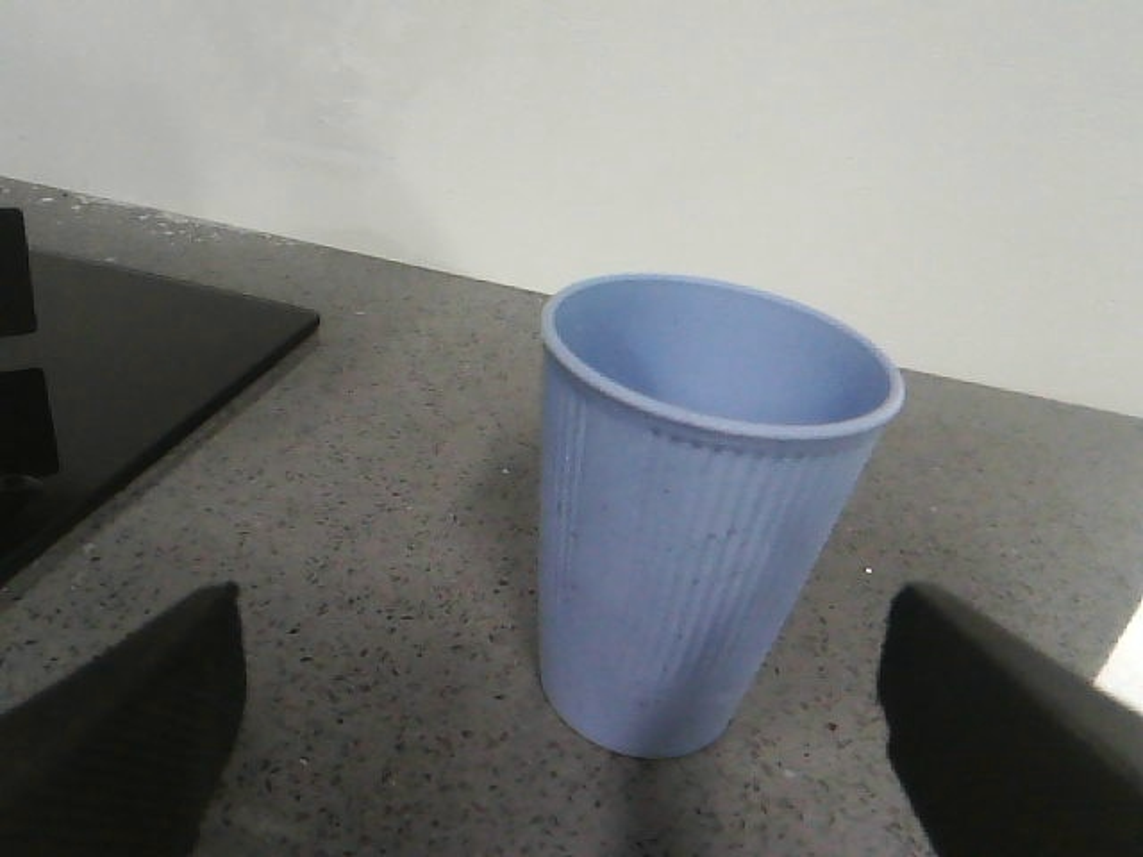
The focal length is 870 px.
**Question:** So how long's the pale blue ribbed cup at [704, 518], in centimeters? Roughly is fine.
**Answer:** approximately 12cm

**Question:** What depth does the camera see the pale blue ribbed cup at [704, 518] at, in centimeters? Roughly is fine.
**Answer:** approximately 17cm

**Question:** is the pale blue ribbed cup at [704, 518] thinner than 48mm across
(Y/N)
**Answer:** N

